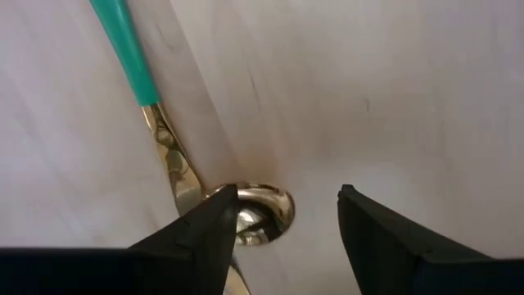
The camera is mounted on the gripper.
Hey, is the hand aimed at the bowl near 245,215 to within about 14 mm?
[a] Yes
[b] No
b

How far does the camera sit from the bowl near 245,215?
[a] 1320 mm
[b] 126 mm
[c] 276 mm
[d] 604 mm
b

